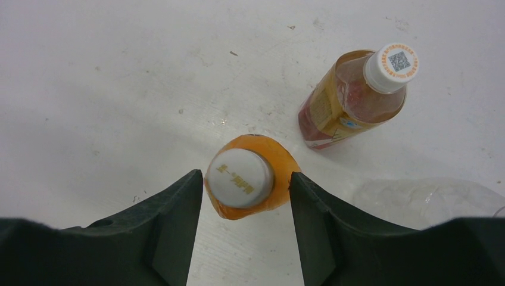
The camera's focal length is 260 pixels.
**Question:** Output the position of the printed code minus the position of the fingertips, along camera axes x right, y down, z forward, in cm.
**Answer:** (10.1, -7.3, 2.0)

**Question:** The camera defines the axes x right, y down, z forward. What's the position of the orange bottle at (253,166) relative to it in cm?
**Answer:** (0.1, 1.2, 12.6)

